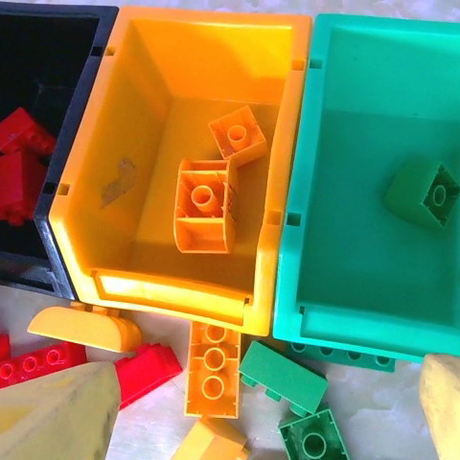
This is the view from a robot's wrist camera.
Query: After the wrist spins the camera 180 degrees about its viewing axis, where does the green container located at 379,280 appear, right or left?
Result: left
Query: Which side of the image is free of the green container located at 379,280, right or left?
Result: left
